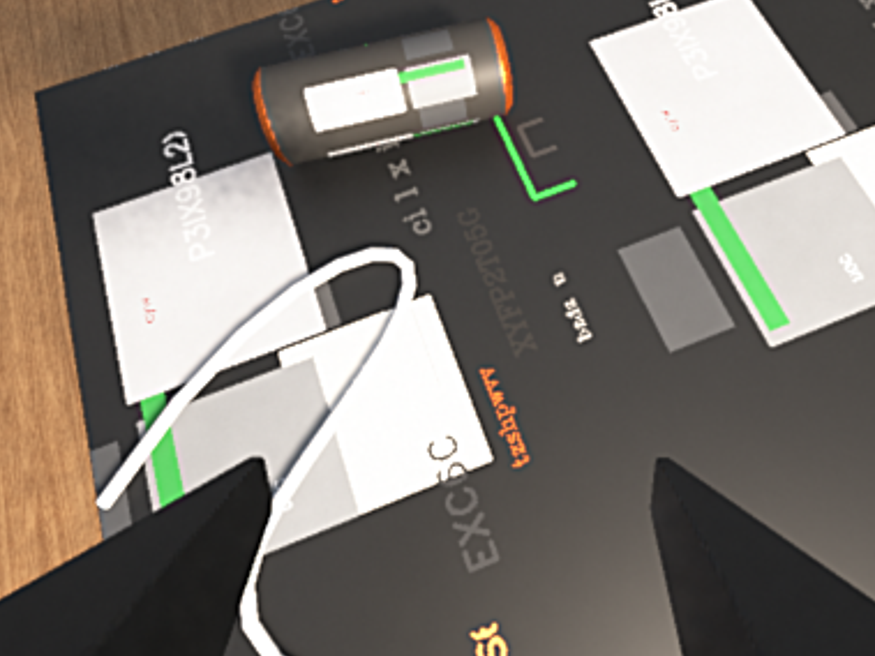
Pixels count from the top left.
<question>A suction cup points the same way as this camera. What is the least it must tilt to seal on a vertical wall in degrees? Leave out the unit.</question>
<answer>73</answer>
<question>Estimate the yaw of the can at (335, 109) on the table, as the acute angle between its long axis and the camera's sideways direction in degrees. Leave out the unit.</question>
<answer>13</answer>
